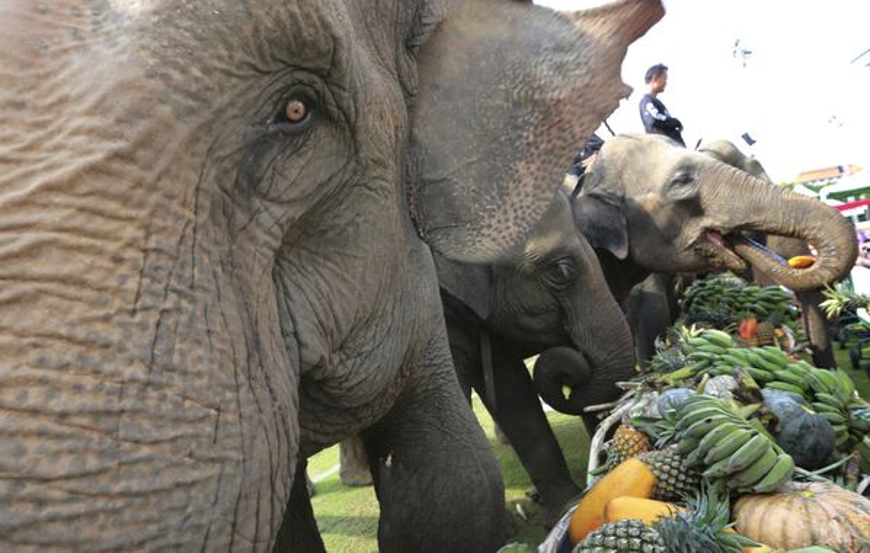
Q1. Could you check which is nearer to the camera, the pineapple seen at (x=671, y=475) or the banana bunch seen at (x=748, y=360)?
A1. pineapple

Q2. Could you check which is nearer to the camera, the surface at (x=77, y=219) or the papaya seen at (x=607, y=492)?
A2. surface at (x=77, y=219)

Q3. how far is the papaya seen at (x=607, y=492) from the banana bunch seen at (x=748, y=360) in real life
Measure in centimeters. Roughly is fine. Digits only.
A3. 100

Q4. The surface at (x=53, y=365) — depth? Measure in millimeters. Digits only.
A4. 2178

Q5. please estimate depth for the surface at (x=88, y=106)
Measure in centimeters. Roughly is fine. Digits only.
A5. 226

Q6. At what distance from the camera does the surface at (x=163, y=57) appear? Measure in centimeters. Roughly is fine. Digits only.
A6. 231

